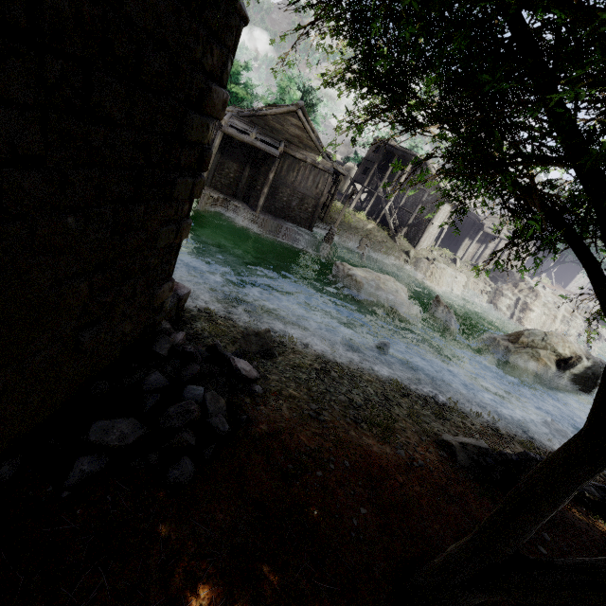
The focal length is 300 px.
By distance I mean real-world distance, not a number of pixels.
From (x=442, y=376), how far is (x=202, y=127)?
14482 mm

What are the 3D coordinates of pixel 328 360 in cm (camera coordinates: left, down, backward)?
(-89, 204, -1077)

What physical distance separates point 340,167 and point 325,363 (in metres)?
26.9

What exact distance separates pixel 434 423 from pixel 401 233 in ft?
106

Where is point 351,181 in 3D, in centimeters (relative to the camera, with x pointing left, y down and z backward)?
(-657, -1640, -4084)

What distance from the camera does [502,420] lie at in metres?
12.2

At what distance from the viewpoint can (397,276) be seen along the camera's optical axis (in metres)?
29.3

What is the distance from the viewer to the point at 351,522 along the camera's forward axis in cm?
474

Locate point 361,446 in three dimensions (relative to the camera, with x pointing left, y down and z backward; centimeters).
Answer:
(-126, 311, -657)

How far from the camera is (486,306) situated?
105ft

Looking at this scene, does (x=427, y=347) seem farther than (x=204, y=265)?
Yes

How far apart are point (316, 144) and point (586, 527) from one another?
26.3 meters

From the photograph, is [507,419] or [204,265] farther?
[204,265]

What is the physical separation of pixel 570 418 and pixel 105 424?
21.5 metres

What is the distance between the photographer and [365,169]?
39844 millimetres

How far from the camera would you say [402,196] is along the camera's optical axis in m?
37.9

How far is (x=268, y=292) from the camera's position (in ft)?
51.9

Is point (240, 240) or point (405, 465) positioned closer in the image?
point (405, 465)

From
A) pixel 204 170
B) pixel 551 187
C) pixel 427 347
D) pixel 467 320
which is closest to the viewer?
pixel 551 187

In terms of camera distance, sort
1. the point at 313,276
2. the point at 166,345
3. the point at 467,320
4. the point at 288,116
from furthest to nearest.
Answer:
the point at 467,320 > the point at 288,116 > the point at 313,276 > the point at 166,345

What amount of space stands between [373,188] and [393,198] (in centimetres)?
508

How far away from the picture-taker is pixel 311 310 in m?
16.0

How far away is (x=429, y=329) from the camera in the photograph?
21219mm
